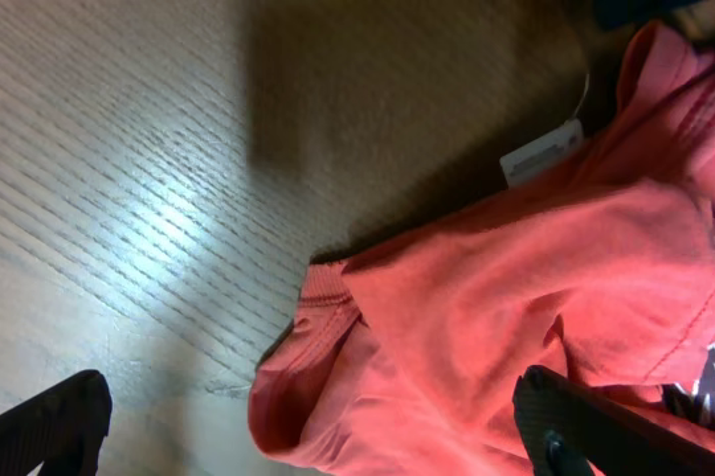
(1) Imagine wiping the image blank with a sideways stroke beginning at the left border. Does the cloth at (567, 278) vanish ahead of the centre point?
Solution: no
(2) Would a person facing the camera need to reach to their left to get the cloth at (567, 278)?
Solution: yes
